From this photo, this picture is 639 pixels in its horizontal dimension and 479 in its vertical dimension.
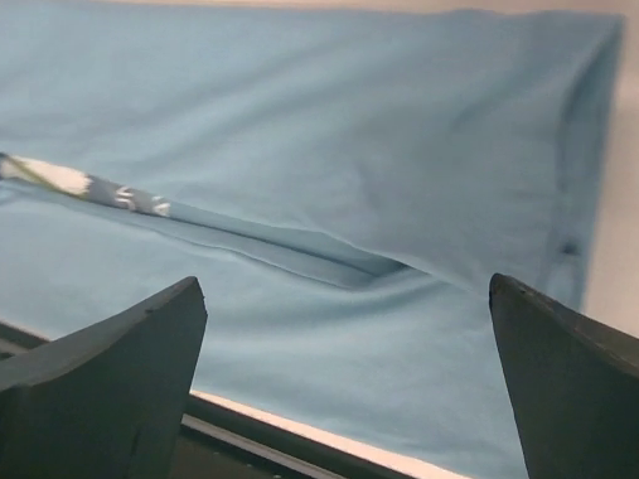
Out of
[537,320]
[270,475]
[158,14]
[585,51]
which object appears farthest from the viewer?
[270,475]

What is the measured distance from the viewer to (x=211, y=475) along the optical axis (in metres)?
0.356

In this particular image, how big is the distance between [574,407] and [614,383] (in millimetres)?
17

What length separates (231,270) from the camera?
11.50 inches

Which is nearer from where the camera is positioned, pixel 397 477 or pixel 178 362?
pixel 178 362

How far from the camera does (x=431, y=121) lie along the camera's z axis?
214mm

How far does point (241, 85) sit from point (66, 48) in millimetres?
130

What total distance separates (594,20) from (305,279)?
0.178m

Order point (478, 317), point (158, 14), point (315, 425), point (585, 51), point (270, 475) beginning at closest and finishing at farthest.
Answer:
point (585, 51) < point (478, 317) < point (158, 14) < point (315, 425) < point (270, 475)

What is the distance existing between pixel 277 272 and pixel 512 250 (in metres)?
0.126

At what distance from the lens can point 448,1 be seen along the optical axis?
7.77 inches

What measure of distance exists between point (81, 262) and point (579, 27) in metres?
0.334

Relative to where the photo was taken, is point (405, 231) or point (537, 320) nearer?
point (537, 320)

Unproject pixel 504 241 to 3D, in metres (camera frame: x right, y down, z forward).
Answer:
(0.082, 0.001, 0.213)

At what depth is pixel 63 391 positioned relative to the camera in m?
0.079

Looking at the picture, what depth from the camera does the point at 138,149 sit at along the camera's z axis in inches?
11.83

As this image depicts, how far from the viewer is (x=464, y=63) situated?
201 mm

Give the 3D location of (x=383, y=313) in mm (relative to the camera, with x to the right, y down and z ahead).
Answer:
(33, 38, 252)

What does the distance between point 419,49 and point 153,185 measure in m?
0.179

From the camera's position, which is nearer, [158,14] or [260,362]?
[158,14]

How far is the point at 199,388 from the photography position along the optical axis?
0.338 m

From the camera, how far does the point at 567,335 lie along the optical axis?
9.4cm

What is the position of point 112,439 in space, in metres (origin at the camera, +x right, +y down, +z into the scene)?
(-0.039, 0.037, 0.095)
